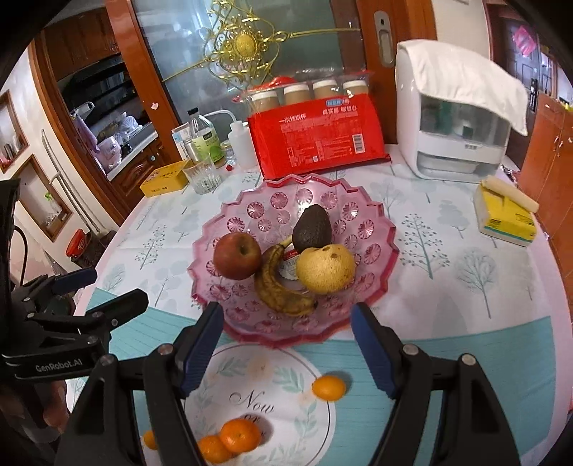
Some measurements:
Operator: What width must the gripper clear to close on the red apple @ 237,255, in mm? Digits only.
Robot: 66
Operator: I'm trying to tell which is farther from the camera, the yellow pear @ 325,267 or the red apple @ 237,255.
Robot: red apple
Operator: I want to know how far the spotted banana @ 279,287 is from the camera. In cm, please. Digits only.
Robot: 26.3
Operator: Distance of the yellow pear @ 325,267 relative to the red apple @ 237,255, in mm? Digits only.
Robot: 110
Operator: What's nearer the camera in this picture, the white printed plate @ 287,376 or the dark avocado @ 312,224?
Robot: white printed plate
